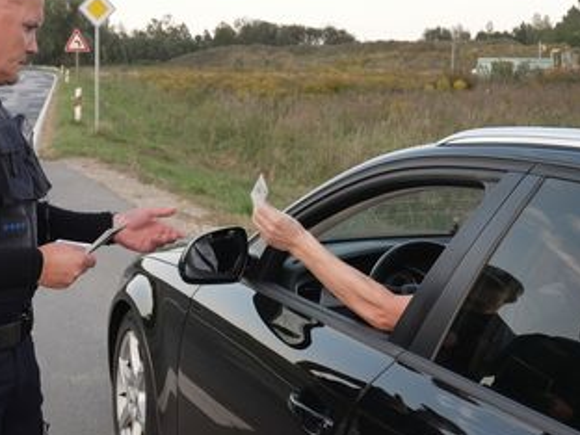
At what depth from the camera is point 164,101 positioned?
29.9 meters

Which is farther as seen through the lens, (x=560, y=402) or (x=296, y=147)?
(x=296, y=147)

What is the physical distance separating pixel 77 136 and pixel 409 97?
31.0 feet

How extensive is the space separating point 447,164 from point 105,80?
48202 mm

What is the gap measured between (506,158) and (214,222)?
6.77m

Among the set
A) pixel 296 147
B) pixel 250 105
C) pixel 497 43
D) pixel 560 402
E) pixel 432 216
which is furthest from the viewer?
pixel 497 43

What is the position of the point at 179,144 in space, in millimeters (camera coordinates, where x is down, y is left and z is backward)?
(-1712, 2611, -19007)

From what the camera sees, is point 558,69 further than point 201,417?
Yes

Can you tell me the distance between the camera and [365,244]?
3288 millimetres

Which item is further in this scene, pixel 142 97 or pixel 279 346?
pixel 142 97

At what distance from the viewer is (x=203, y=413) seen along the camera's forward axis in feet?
8.68

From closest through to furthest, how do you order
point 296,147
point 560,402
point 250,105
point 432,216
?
1. point 560,402
2. point 432,216
3. point 296,147
4. point 250,105

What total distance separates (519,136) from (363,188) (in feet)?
1.57

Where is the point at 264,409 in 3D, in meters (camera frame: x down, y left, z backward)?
(0.54, 0.07, -2.28)

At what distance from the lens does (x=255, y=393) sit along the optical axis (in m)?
2.34

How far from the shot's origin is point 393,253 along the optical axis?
293cm

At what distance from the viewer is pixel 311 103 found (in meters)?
20.8

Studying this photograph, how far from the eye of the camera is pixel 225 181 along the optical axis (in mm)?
12236

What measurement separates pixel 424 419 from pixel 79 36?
21.4m

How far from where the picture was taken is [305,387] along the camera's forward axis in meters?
2.12

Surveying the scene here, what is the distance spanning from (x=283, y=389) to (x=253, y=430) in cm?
21

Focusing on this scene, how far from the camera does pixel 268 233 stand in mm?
2353

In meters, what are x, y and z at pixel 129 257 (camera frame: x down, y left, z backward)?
(0.36, 1.45, -7.22)
